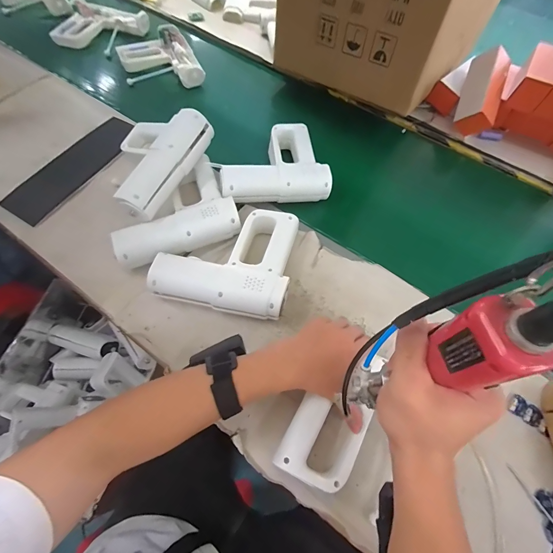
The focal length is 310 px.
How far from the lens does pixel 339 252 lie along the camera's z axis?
559mm

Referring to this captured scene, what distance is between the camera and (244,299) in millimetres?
453

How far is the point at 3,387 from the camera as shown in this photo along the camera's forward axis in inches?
30.82

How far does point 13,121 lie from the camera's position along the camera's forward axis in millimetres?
710

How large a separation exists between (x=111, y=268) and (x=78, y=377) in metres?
0.506

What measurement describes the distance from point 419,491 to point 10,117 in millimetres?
1016

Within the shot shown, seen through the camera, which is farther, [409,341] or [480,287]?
[409,341]

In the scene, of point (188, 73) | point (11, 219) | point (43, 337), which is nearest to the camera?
point (11, 219)

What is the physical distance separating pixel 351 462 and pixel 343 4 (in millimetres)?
791

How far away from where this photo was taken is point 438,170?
826 mm

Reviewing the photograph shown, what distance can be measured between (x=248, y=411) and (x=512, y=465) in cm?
35.8

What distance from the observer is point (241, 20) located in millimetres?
947

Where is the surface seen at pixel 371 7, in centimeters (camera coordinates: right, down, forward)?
(17.9, -50.5, 58.4)

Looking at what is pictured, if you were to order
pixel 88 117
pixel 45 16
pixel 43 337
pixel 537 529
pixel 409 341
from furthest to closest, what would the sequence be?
1. pixel 45 16
2. pixel 43 337
3. pixel 88 117
4. pixel 537 529
5. pixel 409 341

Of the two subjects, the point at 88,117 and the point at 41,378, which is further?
the point at 41,378

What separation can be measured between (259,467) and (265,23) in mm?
1068

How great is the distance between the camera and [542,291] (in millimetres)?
133

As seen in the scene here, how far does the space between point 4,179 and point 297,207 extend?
1.873 ft

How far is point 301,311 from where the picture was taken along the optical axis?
1.675 feet

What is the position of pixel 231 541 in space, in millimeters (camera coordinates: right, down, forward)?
(-73, 429, 503)

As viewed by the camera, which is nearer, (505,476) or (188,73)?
(505,476)

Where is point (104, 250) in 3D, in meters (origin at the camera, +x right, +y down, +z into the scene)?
(-0.308, -0.046, 0.555)

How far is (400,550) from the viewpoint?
23.0 centimetres
